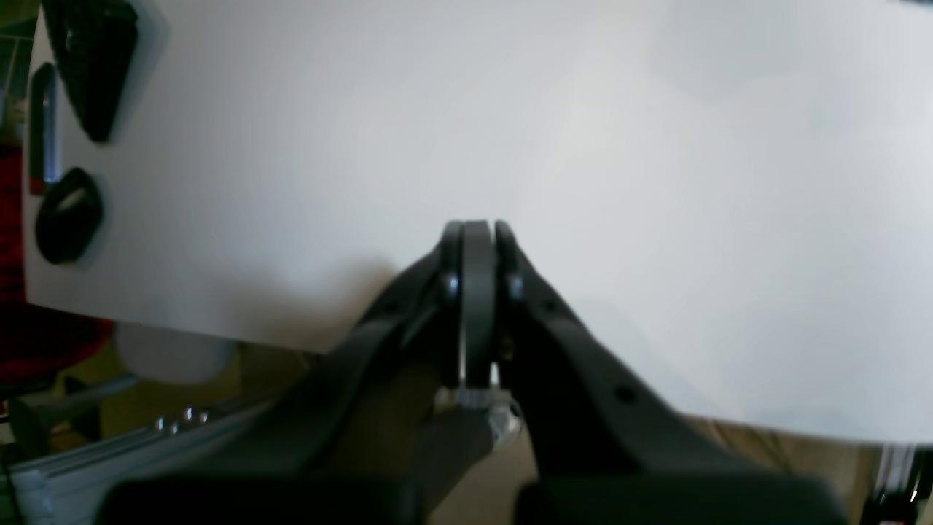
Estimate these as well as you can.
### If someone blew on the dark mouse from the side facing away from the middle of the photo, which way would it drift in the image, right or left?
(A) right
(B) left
(A) right

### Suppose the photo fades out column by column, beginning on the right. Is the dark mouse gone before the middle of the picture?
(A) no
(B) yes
(A) no

